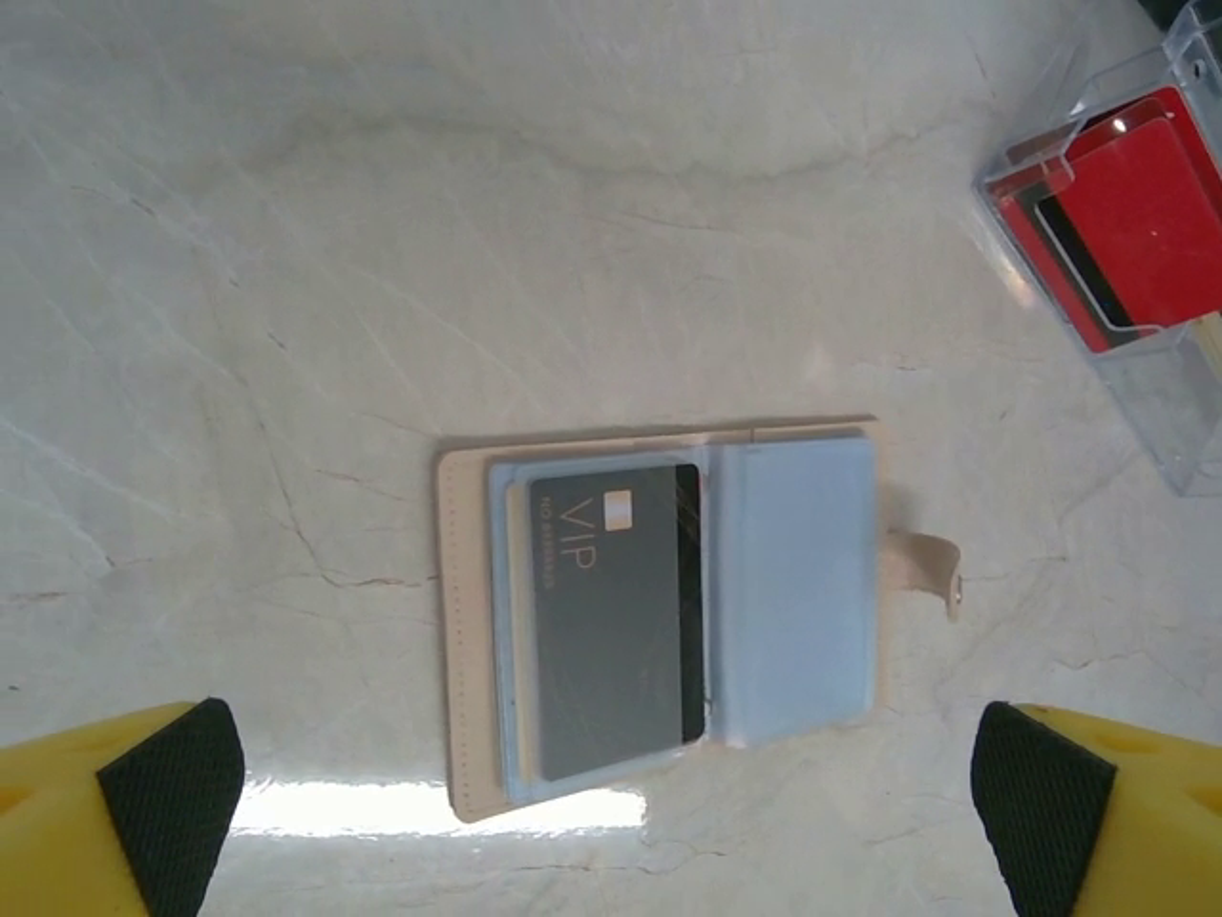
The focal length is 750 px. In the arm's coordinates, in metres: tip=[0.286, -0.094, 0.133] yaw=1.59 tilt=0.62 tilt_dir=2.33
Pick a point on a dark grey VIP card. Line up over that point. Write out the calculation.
Dark grey VIP card: at (613, 533)
Where the gripper would land: (396, 575)
Offset right in the picture ≈ 0.058 m
Offset up in the picture ≈ 0.008 m
Picture right, in the arm's axes = (cos(yaw), sin(yaw)) = (cos(1.59), sin(1.59)) = (-0.019, 1.000)
Picture up, in the arm's axes = (-sin(yaw), cos(yaw)) = (-1.000, -0.019)
Move = offset right · picture right + offset up · picture up = 0.058 · (-0.019, 1.000) + 0.008 · (-1.000, -0.019) = (-0.009, 0.058) m
Goal = tip + move = (0.286, -0.094) + (-0.009, 0.058) = (0.277, -0.036) m
Length of the move = √((-0.009)² + 0.058²) = 0.059 m
Lined up already (within 0.02 m)? 0.059 ≥ 0.02, so no
